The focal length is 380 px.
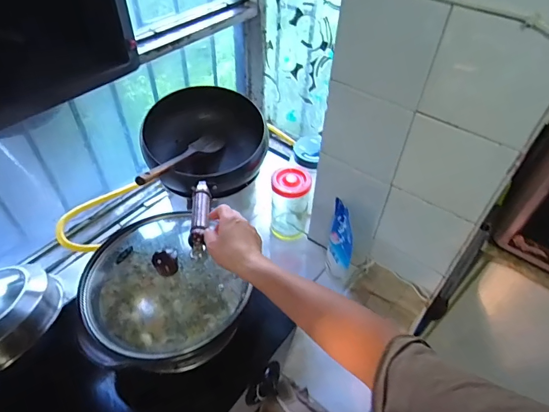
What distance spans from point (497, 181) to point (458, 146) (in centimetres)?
7.6

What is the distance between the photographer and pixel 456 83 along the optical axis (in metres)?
0.51

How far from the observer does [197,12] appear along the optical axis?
933mm

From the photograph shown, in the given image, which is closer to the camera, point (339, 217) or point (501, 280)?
point (339, 217)

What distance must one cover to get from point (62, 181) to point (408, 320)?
2.643ft

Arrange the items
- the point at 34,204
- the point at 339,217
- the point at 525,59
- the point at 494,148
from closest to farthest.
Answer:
the point at 525,59 → the point at 494,148 → the point at 339,217 → the point at 34,204

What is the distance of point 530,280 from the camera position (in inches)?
31.44

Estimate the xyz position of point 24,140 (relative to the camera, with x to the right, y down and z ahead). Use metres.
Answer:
(-0.492, -0.130, 0.779)

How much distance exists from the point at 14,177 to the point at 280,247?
0.57 metres

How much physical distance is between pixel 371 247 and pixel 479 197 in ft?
0.88

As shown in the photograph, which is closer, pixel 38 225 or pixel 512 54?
pixel 512 54

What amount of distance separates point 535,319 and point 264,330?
2.112ft

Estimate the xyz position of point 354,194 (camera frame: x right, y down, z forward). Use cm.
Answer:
(15.8, -2.3, 74.2)

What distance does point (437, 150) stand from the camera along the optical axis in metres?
0.57

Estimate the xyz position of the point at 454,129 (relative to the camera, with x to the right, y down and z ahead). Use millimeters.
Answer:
(257, -108, 532)

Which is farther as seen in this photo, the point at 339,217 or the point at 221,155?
the point at 221,155

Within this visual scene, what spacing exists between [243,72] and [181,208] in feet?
1.47

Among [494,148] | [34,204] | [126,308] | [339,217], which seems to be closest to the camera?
[494,148]

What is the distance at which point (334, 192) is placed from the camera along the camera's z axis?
0.77m

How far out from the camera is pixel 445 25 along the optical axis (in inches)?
18.42

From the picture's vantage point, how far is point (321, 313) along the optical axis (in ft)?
1.54

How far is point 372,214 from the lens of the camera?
74.2cm

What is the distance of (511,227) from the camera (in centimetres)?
76.0
